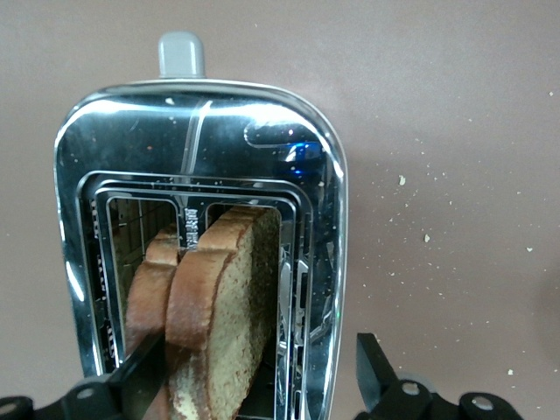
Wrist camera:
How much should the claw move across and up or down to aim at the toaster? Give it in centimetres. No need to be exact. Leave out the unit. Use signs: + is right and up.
[-3, +9]
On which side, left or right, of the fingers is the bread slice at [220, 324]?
left
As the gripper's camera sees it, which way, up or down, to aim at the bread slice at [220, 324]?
up
